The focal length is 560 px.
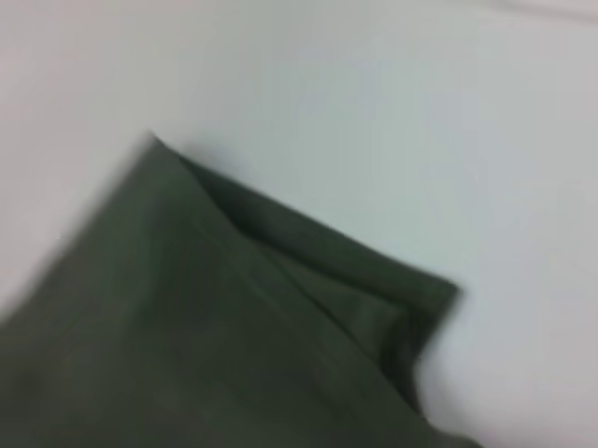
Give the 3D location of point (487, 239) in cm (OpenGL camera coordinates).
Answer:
(9.6, -0.7, -29.8)

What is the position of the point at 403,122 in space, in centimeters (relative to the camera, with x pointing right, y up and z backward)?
(5.9, 6.2, -34.0)

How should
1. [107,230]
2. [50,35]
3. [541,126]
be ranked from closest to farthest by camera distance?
[541,126] → [107,230] → [50,35]

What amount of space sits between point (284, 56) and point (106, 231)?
0.165 m

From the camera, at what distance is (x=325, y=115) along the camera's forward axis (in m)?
0.357

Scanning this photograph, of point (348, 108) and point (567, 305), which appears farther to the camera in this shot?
point (348, 108)

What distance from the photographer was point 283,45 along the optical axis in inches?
15.30

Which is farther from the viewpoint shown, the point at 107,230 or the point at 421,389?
the point at 107,230

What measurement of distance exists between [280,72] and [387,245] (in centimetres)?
14.6

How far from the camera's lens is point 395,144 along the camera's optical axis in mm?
337

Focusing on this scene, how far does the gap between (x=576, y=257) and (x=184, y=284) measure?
0.697 ft

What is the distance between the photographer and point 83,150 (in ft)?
1.309

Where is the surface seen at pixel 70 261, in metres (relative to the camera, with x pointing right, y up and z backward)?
(-0.149, -0.023, -0.364)

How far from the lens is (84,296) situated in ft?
1.150

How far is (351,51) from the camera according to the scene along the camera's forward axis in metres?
0.371

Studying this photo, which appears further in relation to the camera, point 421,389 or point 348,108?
point 348,108

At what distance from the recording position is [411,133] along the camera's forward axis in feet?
1.102

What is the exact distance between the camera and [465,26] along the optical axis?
1.167 feet

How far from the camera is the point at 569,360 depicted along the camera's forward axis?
267mm

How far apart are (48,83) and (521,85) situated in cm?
33.8

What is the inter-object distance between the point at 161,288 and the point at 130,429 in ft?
0.256

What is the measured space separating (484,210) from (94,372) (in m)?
0.236

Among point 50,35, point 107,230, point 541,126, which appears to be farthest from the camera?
point 50,35
